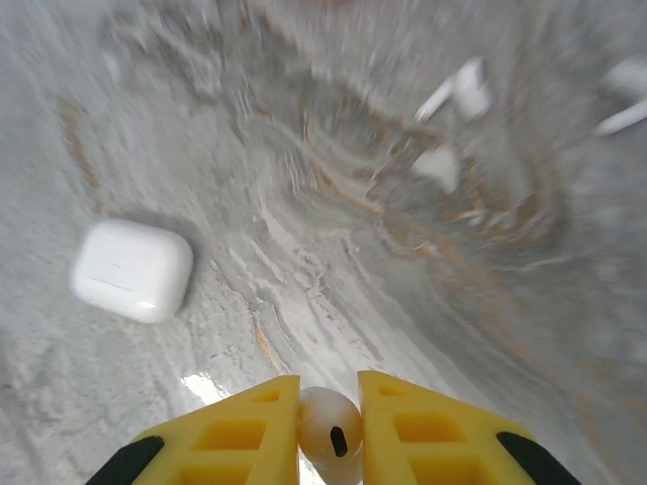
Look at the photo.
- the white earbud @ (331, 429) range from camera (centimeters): 8.1
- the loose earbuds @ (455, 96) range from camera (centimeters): 17.3
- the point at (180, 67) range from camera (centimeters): 22.1
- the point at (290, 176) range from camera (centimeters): 19.2
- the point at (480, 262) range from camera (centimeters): 16.4
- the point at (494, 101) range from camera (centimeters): 17.4
